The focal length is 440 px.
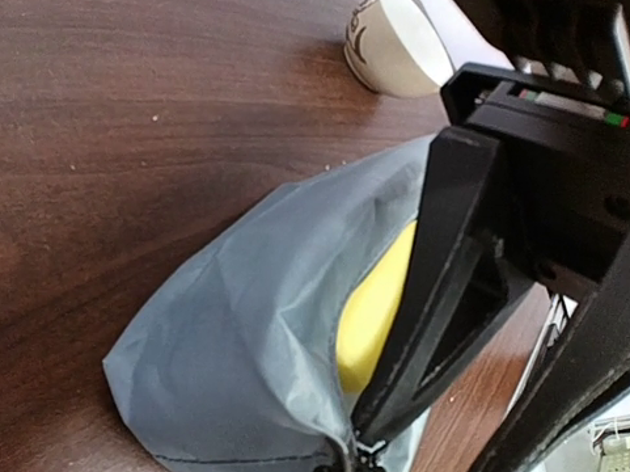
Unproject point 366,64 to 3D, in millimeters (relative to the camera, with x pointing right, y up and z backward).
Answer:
(42, 146, -357)

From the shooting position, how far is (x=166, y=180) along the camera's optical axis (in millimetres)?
205

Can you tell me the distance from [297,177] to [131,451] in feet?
0.613

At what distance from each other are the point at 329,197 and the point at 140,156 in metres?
0.105

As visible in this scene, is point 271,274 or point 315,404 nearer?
point 315,404

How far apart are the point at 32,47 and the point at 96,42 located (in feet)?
0.119

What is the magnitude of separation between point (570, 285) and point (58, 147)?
0.664 feet

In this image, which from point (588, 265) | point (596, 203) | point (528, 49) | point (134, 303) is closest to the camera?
point (528, 49)

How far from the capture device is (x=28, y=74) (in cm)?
16.3

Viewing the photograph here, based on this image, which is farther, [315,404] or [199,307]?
[199,307]

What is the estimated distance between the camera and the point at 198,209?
0.700 ft

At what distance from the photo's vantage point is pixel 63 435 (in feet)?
0.431

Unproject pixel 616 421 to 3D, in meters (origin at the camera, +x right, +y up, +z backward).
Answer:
(0.558, -0.341, -0.634)

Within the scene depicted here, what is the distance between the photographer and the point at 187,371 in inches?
4.66

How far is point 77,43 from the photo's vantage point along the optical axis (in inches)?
7.34

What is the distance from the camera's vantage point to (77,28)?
18.8 centimetres

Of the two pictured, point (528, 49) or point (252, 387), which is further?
point (252, 387)

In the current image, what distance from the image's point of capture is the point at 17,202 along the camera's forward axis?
14.7 cm

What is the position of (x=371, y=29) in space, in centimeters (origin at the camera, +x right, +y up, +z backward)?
(4.4, 17.0, -33.4)

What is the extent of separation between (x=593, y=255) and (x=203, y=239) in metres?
0.167

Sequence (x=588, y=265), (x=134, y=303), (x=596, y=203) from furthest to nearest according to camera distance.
(x=134, y=303) → (x=588, y=265) → (x=596, y=203)

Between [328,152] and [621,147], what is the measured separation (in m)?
0.242

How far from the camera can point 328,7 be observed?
39.6 centimetres
